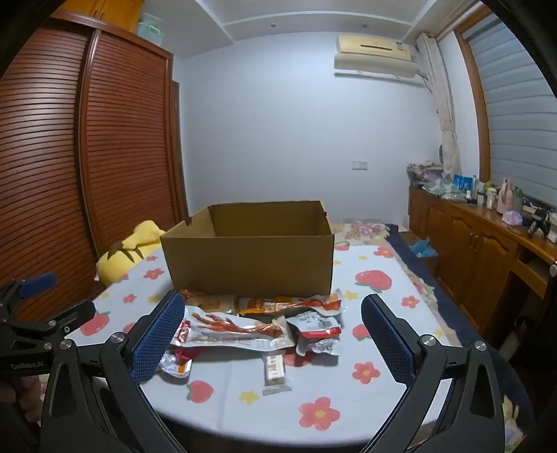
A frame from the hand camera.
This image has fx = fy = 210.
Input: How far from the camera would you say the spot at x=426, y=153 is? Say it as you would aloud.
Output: One hundred seventy-six centimetres
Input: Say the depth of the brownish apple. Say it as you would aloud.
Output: Not in view
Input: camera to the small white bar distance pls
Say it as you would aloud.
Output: Twenty-one centimetres
